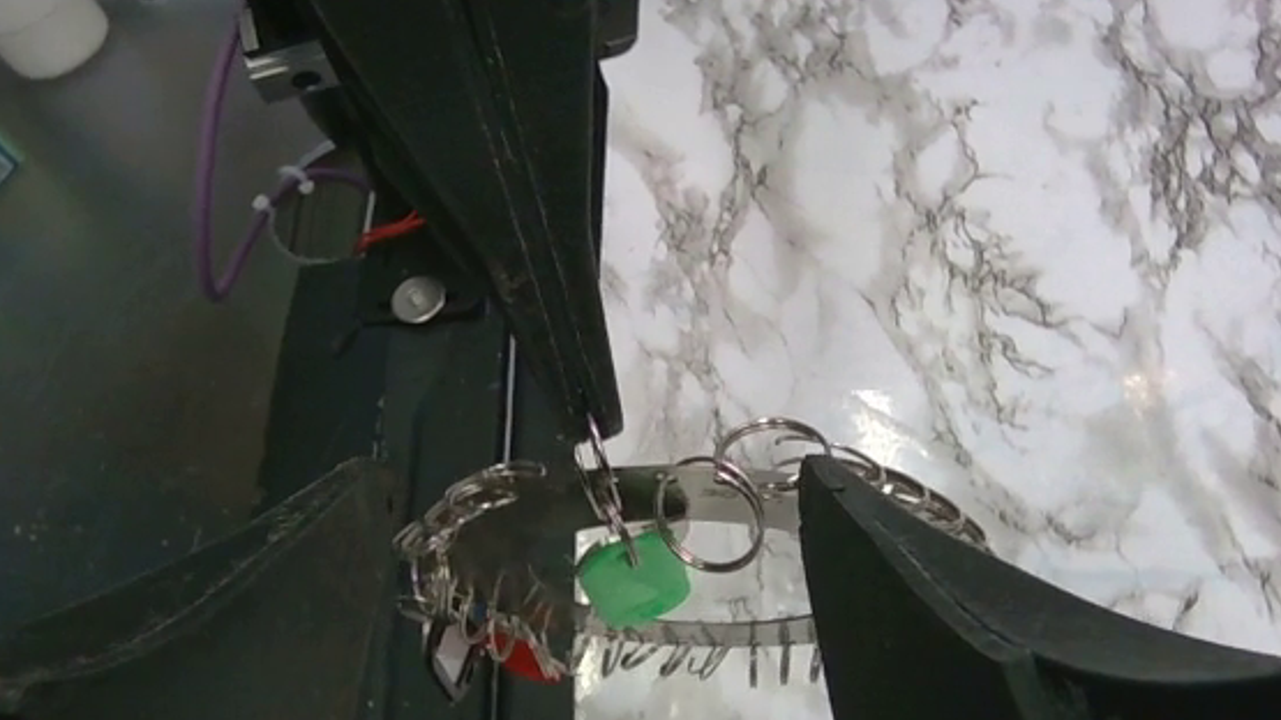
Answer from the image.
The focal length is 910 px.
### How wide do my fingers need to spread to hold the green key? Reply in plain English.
The breadth of the green key is about 0.020 m.

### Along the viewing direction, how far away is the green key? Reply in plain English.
The depth of the green key is 0.183 m.

